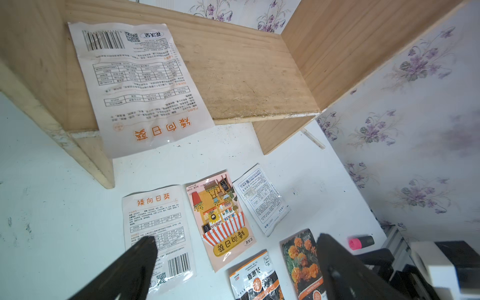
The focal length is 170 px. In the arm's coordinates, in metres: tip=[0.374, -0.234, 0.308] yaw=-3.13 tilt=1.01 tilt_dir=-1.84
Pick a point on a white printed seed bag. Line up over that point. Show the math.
White printed seed bag: pixel (139, 85)
Where the gripper would land: (178, 243)
Offset right in the image ≈ -0.089 m
Offset up in the image ≈ 0.153 m
Image right, in the arm's axes = (cos(yaw), sin(yaw)) = (cos(-3.13), sin(-3.13)) = (-1.000, -0.012)
Image up, in the arm's axes = (-sin(yaw), cos(yaw)) = (0.012, -1.000)
Move = offset right × image right + offset up × image up = -0.089 × (-1.000, -0.012) + 0.153 × (0.012, -1.000) = (0.091, -0.152) m
New position = tip + move = (0.374, -0.234) + (0.091, -0.152) = (0.465, -0.386) m
Distance to move = √(0.091² + (-0.152)²) = 0.177 m
Lined up before the move (within 0.02 m)? 0.177 ≥ 0.02, so no
